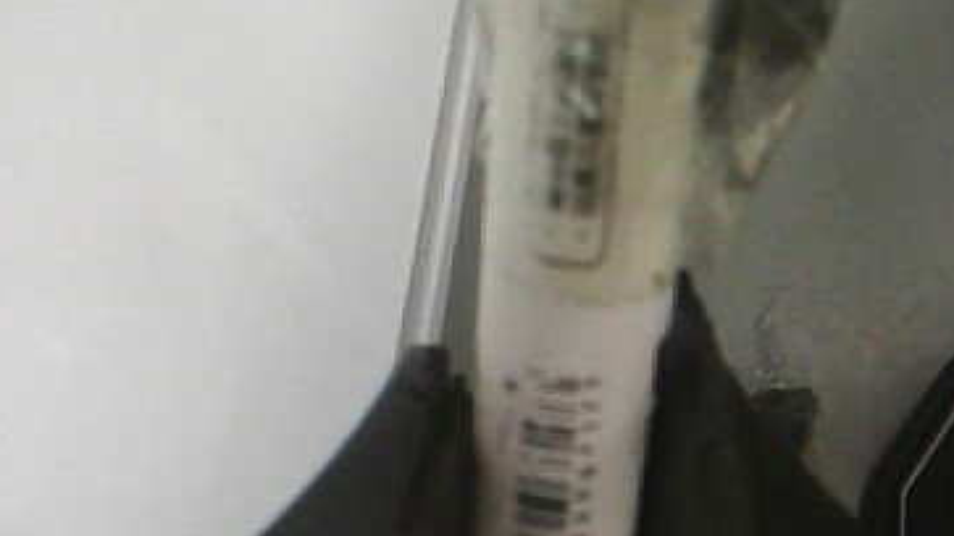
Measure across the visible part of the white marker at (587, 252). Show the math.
Physical size ≈ 1.5 cm
Opposite edges: (485, 250), (680, 254)
Size in pixels = √((680 − 485)² + (254 − 250)²) = 195 px
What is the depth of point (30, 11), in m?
0.32
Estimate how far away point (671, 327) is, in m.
0.11
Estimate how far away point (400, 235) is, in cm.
41.9
